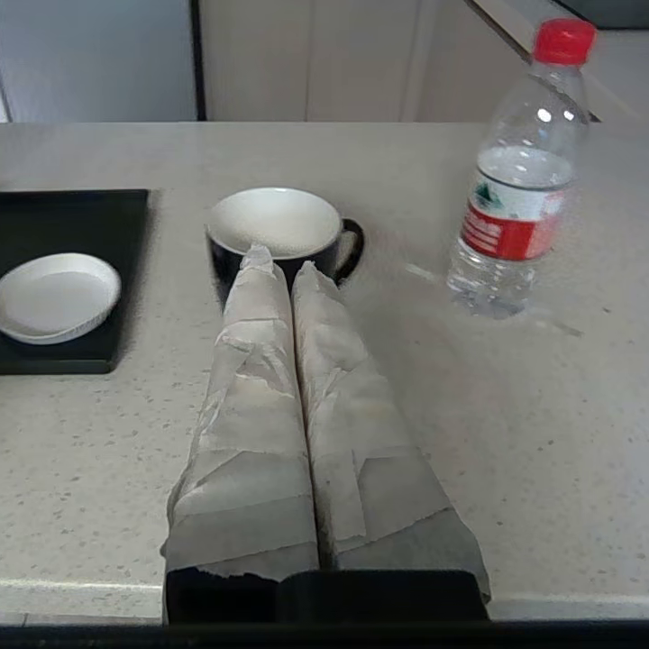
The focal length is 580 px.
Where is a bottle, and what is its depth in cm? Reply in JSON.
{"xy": [526, 159], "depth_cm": 37.1}
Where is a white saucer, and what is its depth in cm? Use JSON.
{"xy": [53, 298], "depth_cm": 47.1}
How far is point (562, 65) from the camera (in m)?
0.345
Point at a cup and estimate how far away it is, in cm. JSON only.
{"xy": [278, 217], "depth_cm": 44.7}
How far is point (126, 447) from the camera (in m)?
0.371
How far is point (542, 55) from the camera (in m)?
0.347
